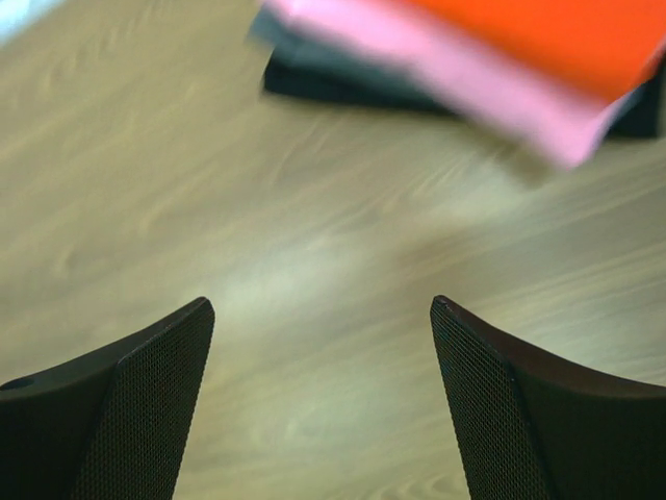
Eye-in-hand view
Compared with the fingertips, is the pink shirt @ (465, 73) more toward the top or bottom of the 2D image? Top
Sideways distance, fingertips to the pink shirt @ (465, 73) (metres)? 0.075 metres right
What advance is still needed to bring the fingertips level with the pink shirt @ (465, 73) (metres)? Around 0.127 metres
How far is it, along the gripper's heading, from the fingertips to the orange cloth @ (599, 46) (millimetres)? Around 109 millimetres
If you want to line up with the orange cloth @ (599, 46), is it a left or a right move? Right
